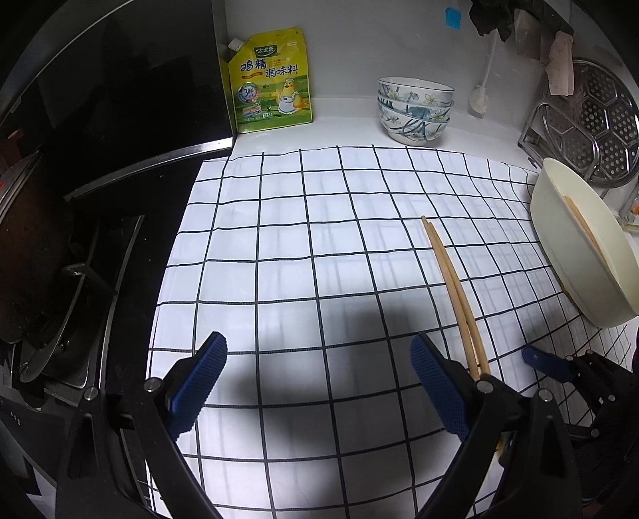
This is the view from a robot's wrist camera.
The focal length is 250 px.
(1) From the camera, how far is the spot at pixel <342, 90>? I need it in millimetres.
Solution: 349 mm
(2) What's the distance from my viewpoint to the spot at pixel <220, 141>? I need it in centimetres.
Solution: 32.2 cm
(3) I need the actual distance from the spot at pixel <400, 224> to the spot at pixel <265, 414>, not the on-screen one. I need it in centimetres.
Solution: 20.6 cm
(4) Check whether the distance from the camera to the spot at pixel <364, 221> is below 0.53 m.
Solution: Yes
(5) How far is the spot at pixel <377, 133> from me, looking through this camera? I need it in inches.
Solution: 13.9 in
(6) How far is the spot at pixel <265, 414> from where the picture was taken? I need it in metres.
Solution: 0.139 m
